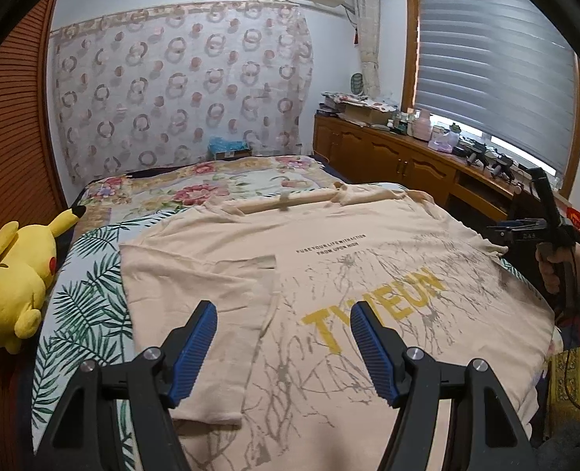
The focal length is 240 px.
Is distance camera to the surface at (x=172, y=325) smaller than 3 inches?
No
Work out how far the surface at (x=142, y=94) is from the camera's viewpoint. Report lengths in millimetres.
Roughly 1411 millimetres
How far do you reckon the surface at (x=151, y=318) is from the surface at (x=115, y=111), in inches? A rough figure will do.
Roughly 79 inches
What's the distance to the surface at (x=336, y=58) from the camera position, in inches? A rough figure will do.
Roughly 75 inches
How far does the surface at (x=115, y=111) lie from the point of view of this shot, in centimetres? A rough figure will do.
Roughly 136 centimetres
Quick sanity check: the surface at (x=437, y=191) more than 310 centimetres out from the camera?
No
